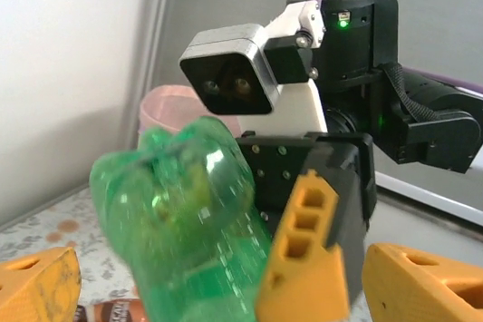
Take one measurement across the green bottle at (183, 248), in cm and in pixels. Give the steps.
True span ≈ 5.6 cm
Endpoints: (128, 265), (263, 226)
Span in the image = √((263 − 128)² + (265 − 226)²) = 141 px
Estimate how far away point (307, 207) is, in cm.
15.8
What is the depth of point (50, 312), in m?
0.08
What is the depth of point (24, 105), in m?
0.68
